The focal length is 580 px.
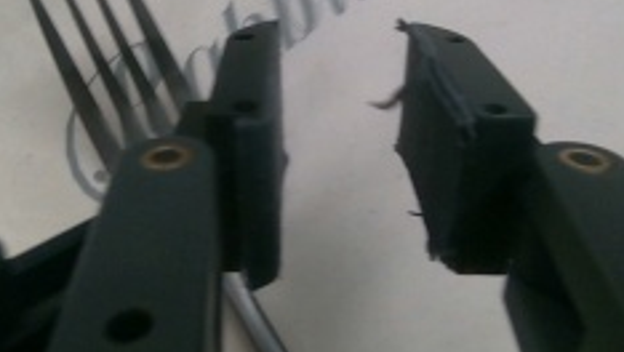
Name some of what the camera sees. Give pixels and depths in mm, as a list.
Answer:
- four-tined metal fork (132, 68): 127 mm

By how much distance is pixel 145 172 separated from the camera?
7.6 cm

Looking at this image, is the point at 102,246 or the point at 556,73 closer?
the point at 102,246

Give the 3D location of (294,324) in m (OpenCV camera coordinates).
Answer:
(-0.004, 0.032, 0.130)

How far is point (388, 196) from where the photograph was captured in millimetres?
138

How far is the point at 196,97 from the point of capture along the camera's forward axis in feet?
0.424

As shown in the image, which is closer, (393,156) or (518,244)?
(518,244)

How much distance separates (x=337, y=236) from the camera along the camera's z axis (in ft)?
0.441

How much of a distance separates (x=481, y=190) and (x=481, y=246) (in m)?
0.011

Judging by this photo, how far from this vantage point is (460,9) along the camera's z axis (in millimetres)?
148

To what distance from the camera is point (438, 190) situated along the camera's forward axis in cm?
9.5

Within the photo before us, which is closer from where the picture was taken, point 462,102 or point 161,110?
point 462,102

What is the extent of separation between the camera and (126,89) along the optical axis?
0.126 m

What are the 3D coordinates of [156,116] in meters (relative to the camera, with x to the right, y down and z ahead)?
(-0.035, -0.013, 0.127)

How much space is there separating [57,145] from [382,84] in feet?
0.248

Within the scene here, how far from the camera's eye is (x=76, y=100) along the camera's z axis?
0.123 metres

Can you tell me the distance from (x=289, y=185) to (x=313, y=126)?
0.015 metres

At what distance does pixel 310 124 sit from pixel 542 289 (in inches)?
2.69
